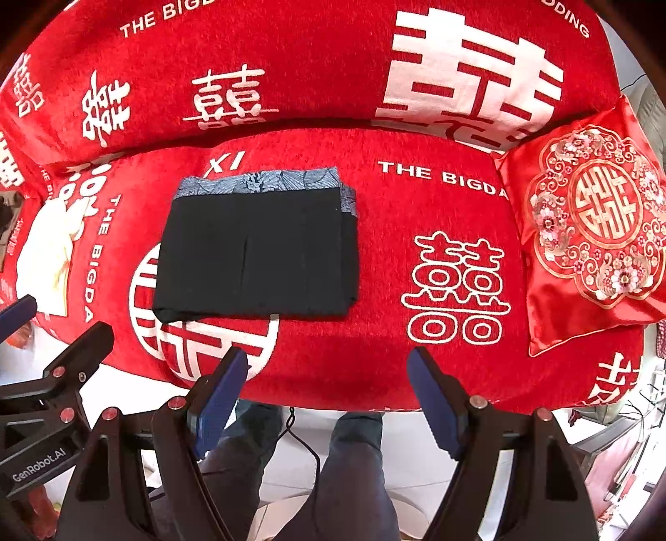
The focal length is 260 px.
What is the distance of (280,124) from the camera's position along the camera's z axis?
17.33 inches

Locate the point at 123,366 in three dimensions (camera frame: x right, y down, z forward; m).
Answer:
(-0.423, 0.173, 0.386)

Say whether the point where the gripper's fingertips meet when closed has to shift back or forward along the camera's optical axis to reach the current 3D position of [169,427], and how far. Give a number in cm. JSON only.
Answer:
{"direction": "back", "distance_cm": 6.6}

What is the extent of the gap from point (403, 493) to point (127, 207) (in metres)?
1.300

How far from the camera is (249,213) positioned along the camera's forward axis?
0.321 m

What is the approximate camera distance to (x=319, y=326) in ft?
1.179

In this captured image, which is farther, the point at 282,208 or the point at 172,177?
the point at 172,177

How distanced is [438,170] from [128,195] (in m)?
0.657

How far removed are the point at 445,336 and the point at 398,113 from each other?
1.300 feet

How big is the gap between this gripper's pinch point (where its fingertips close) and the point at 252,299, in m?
0.195

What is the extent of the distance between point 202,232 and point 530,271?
0.527m

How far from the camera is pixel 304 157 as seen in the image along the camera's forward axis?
0.425 meters

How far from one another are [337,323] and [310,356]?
0.061 metres

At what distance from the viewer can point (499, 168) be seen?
0.410m

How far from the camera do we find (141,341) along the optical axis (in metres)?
0.378

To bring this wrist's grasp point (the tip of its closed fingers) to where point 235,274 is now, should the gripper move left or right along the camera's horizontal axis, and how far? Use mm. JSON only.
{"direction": "left", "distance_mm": 116}

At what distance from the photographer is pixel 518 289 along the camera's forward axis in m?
0.355

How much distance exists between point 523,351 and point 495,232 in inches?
8.56

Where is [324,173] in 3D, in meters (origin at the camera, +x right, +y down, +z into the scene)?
(-0.004, -0.146, 0.322)

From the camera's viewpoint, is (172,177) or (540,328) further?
(172,177)

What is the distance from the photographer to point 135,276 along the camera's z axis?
1.273ft

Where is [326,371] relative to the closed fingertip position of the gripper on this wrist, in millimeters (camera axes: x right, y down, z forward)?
(-4, 92, 229)

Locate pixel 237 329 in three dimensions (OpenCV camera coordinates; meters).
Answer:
(-0.135, 0.068, 0.361)

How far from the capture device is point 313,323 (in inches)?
14.16
